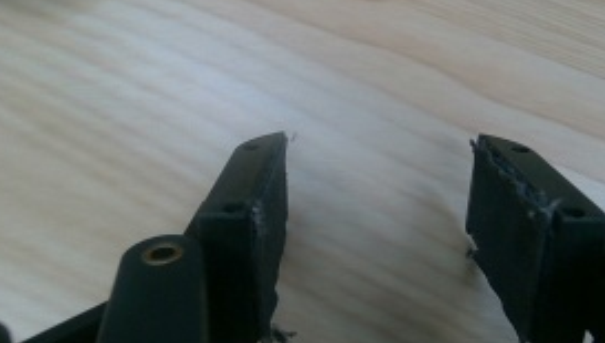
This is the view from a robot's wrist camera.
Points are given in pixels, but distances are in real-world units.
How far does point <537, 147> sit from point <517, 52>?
3.0 cm

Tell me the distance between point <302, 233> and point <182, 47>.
6.3 cm

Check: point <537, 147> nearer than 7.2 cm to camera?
no

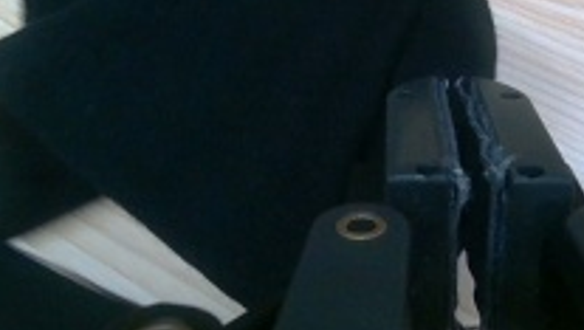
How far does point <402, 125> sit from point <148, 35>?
12.5 cm

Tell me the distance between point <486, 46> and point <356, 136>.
4.8 cm

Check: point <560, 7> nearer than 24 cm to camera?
yes

